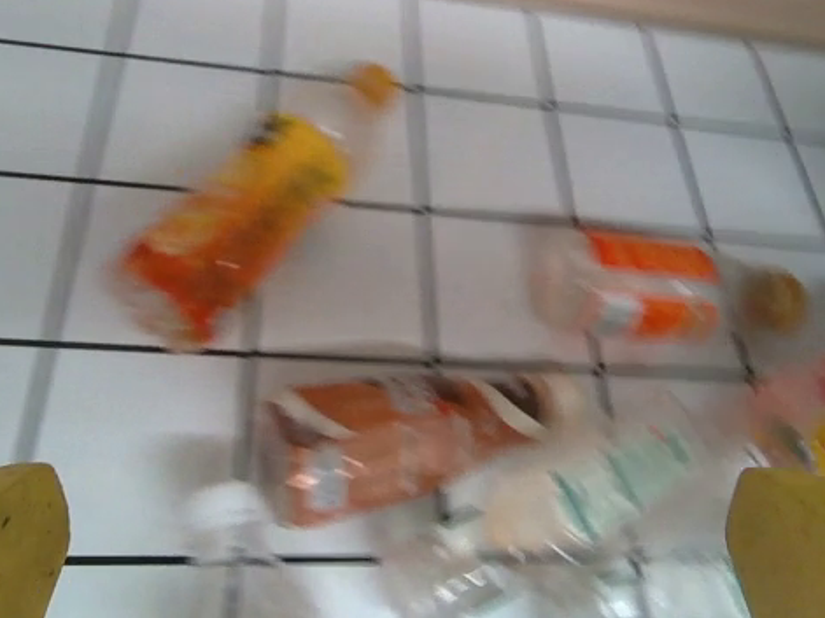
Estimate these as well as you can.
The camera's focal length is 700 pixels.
is the orange-labelled bottle at (193, 265) over 3 centimeters wide
Write 1 for yes and 0 for no.
Answer:
1
